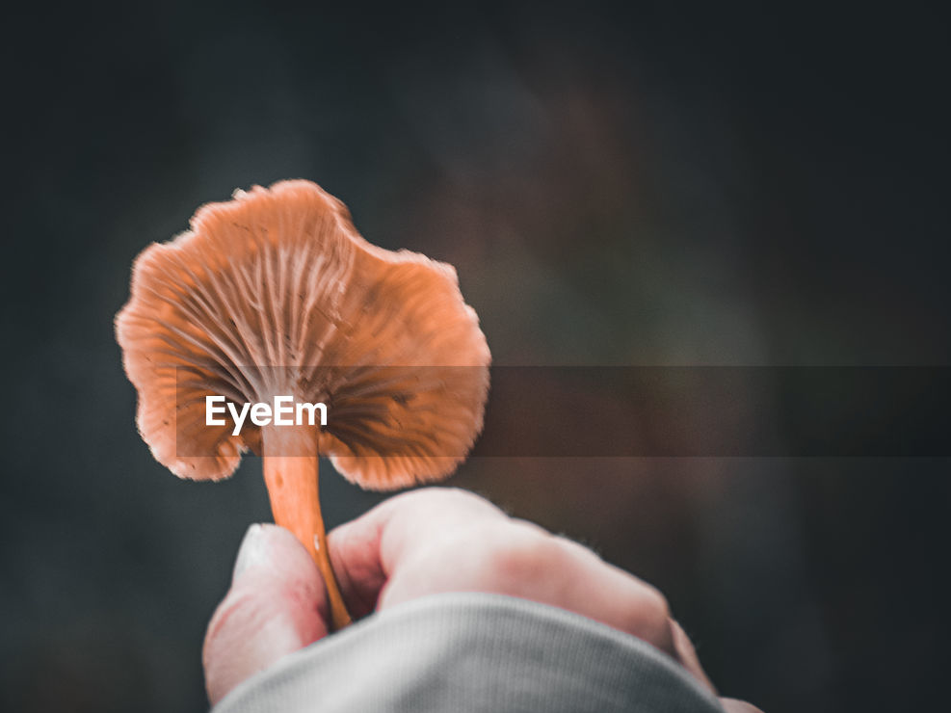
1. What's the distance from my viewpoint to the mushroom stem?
0.116 meters
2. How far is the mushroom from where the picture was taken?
0.115 meters
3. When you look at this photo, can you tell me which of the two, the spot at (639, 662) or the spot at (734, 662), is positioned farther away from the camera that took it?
the spot at (734, 662)
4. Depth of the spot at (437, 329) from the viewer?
0.113 meters
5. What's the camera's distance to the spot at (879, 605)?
0.123 meters
